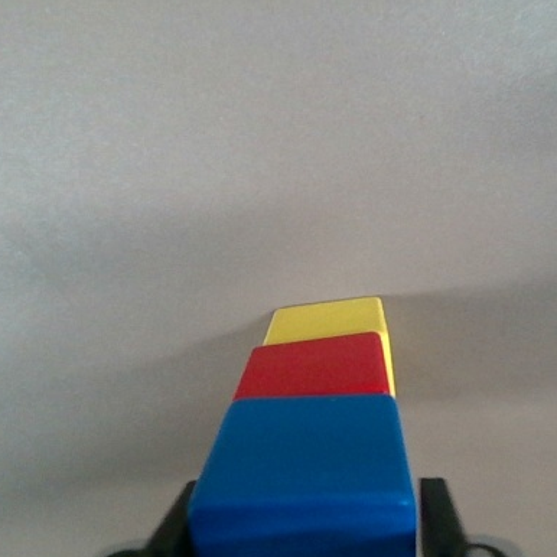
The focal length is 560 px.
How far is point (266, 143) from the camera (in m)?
0.237
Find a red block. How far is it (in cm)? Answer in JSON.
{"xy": [315, 368], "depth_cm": 18.4}
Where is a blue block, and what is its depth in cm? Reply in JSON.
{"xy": [303, 508], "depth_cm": 12.0}
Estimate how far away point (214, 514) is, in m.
0.119
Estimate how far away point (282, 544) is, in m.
0.121
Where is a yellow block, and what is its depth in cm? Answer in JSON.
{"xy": [328, 319], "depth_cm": 23.6}
